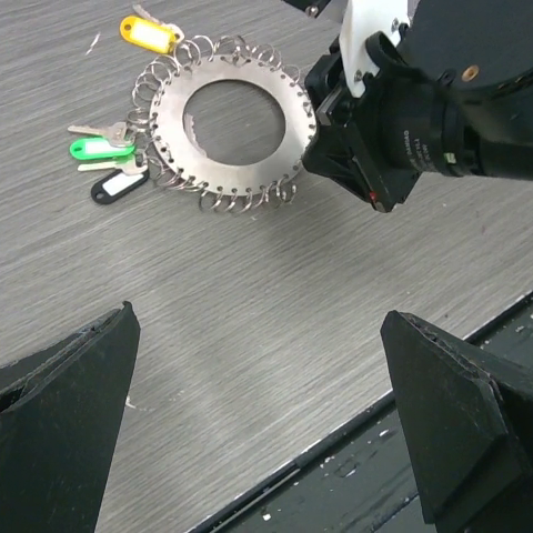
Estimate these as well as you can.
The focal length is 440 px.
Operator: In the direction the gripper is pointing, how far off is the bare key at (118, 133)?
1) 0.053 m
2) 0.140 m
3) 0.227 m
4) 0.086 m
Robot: 3
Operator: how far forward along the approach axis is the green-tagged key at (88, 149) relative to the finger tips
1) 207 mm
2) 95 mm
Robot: 1
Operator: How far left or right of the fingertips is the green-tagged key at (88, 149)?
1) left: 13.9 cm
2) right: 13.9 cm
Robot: 1
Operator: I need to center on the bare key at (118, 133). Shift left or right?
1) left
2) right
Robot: 1
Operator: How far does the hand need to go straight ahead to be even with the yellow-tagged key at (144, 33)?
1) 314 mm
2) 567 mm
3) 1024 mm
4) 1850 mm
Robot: 1
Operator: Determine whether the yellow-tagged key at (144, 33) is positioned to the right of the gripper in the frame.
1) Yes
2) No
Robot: 2
